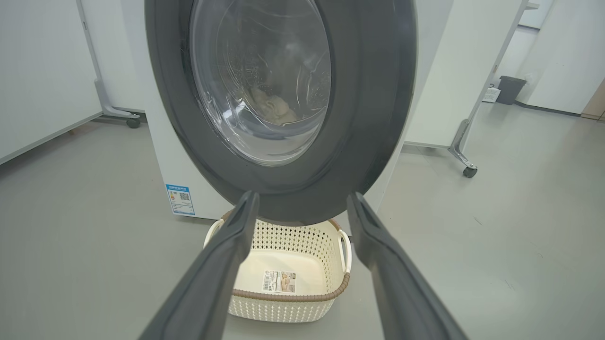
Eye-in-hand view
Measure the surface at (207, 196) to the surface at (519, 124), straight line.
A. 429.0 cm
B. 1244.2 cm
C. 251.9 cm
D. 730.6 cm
C
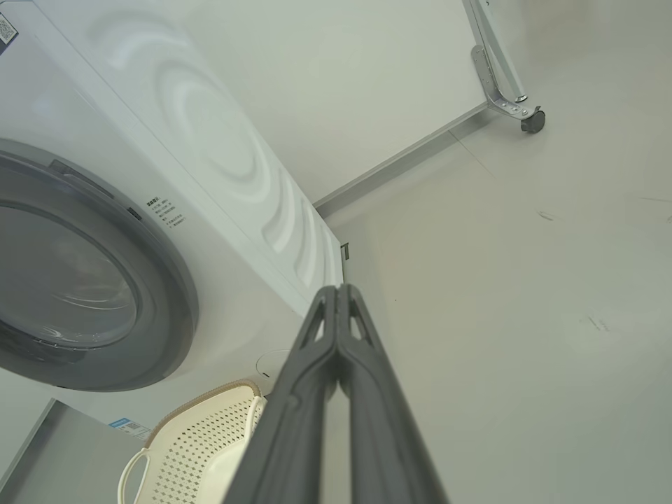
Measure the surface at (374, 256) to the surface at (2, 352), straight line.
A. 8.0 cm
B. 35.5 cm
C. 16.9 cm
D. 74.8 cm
D
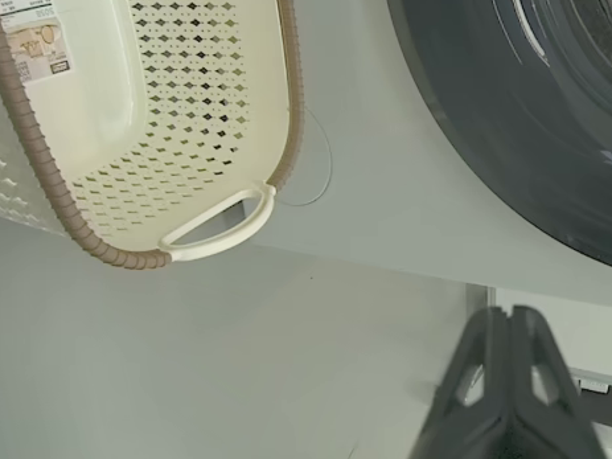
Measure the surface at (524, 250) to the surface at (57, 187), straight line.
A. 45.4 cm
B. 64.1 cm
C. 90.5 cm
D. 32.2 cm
D
